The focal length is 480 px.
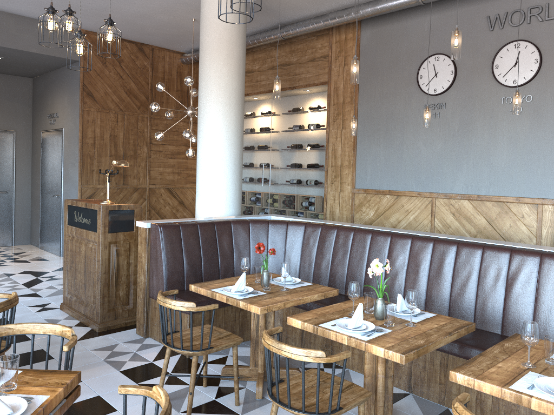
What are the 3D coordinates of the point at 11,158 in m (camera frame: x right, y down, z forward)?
(-5.48, -0.60, 9.87)

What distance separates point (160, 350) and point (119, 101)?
568 cm

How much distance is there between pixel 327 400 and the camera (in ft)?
8.38

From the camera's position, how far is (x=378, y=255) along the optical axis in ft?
14.8

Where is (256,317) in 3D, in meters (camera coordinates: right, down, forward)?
(-0.17, 1.04, 3.83)

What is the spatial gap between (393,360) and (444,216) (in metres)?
4.24

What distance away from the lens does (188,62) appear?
9.62 meters

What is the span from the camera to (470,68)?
6.14 m

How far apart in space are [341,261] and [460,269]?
1.22 m

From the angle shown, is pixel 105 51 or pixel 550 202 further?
pixel 105 51

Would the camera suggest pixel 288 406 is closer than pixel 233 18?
Yes

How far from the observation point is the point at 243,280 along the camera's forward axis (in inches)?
145

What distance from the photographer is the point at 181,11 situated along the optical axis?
724 centimetres

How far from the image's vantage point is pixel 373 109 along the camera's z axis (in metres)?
7.21

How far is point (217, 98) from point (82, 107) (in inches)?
143

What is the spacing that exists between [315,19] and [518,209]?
3865mm

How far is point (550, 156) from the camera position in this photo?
5.48 m

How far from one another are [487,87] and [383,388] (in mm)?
4385

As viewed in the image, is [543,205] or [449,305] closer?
[449,305]

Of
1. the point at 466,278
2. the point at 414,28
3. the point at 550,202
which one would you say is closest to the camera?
the point at 466,278

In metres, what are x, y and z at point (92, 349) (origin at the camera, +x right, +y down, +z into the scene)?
(-1.70, 1.50, 4.42)

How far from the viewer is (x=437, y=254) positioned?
4096mm

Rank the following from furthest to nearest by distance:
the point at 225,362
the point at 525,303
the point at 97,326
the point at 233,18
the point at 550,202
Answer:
1. the point at 233,18
2. the point at 550,202
3. the point at 97,326
4. the point at 225,362
5. the point at 525,303
